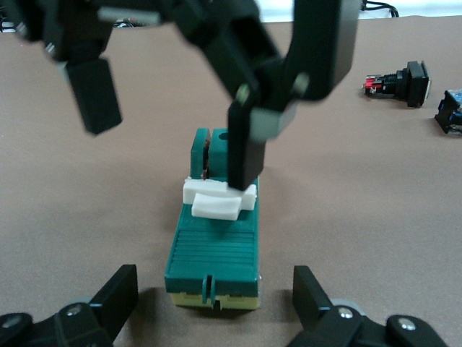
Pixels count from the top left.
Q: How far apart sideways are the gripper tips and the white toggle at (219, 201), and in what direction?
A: right 0.003 metres
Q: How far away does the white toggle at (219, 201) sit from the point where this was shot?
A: 0.141 metres
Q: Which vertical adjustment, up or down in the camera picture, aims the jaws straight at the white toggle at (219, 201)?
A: up
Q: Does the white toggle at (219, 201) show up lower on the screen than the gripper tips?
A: no
